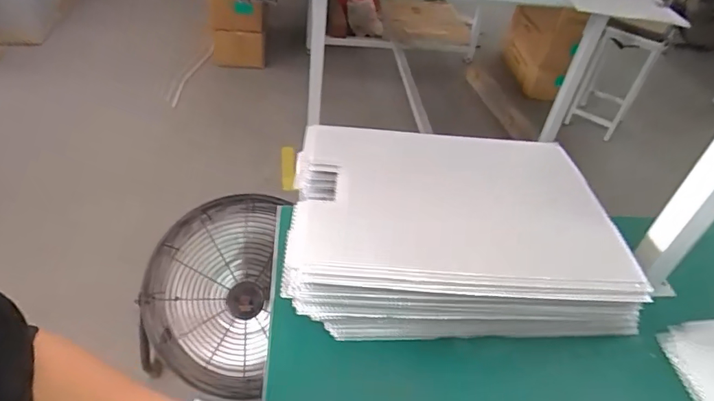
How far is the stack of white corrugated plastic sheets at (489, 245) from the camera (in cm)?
55.8
